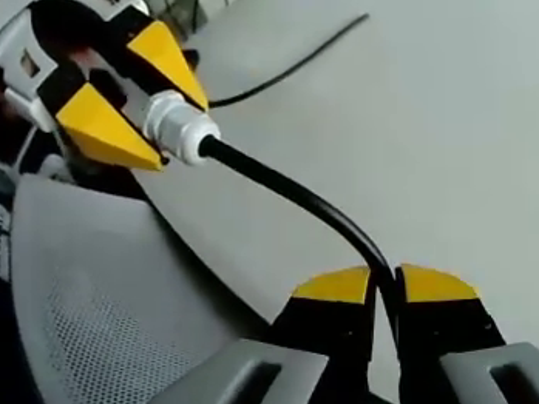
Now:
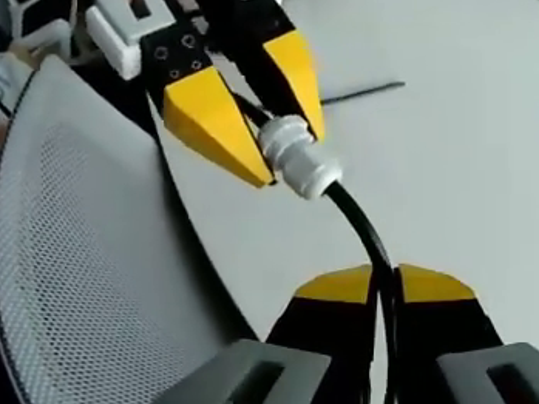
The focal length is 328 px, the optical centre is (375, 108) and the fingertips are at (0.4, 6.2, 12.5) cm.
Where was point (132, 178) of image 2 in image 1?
[132, 242]
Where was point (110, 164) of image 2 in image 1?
[108, 239]
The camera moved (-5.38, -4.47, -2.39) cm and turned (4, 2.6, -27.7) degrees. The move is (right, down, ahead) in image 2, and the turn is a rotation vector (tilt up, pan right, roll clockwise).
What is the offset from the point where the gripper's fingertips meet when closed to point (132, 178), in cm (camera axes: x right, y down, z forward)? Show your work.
In image 1: (132, 242)
Lens distortion: too large to triangulate
Depth by eye ≈ 24.0 cm
Right of the camera ≈ -22.8 cm
Down from the camera ≈ 6.6 cm
From the fingertips = (right, down, depth) - fingertips = (-22.8, 6.6, 24.0) - (0.4, 6.2, 12.5) = (-23.2, 0.4, 11.5) cm
Between the fingers? no
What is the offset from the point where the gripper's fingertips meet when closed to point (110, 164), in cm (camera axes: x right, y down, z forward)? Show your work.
In image 1: (108, 239)
Lens distortion: too large to triangulate
Depth by eye ≈ 21.6 cm
Right of the camera ≈ -23.4 cm
Down from the camera ≈ 4.9 cm
From the fingertips = (right, down, depth) - fingertips = (-23.4, 4.9, 21.6) - (0.4, 6.2, 12.5) = (-23.8, -1.3, 9.1) cm
Between the fingers? no
